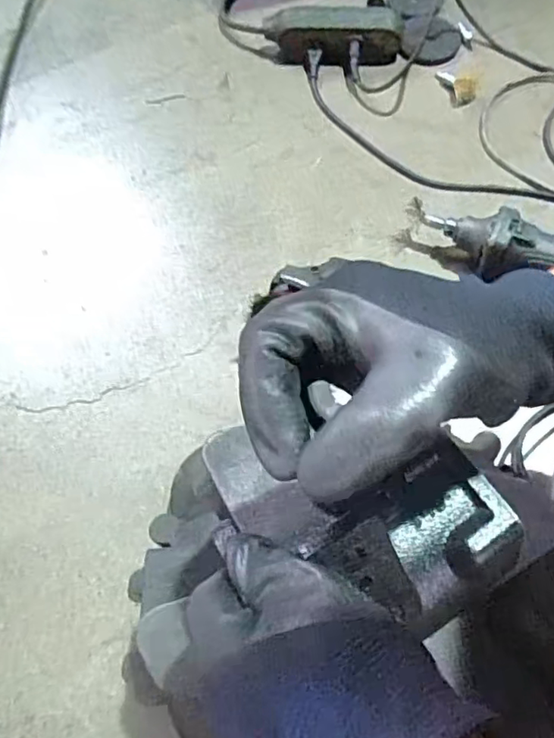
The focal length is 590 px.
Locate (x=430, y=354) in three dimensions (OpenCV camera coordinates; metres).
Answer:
(0.055, -0.005, 0.202)

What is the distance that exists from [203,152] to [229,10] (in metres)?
0.259

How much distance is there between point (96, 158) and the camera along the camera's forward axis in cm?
82.1

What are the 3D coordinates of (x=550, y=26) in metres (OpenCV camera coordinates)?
(0.411, -0.509, 0.858)

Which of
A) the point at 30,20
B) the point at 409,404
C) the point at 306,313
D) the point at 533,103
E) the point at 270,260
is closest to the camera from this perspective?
the point at 409,404

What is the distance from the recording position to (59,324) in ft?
2.358

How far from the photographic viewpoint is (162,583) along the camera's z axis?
0.413 m

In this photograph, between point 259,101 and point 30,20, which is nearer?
point 259,101

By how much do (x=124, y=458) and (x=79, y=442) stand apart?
50 mm

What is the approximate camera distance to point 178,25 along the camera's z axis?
0.936m

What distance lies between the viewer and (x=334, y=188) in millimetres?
762

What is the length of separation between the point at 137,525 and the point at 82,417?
0.136m

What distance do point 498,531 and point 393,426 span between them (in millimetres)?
125

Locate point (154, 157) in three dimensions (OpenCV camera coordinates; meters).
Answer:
(-0.144, -0.265, 0.812)

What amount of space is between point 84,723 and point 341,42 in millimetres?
854

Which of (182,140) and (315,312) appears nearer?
(315,312)

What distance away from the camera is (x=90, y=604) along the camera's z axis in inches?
22.67

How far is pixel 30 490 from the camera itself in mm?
634

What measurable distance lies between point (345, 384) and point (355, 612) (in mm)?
89

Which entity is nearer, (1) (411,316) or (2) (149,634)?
(1) (411,316)

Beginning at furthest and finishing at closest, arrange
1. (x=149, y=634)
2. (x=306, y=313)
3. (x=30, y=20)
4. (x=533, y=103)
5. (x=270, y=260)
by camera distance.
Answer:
(x=30, y=20)
(x=533, y=103)
(x=270, y=260)
(x=149, y=634)
(x=306, y=313)

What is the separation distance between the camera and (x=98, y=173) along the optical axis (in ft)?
2.661

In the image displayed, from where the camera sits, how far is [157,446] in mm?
640
